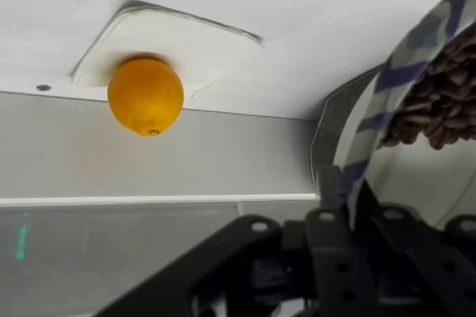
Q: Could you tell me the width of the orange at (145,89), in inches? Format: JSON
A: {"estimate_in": 2.4}
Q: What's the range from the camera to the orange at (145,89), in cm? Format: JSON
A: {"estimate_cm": 37.8}
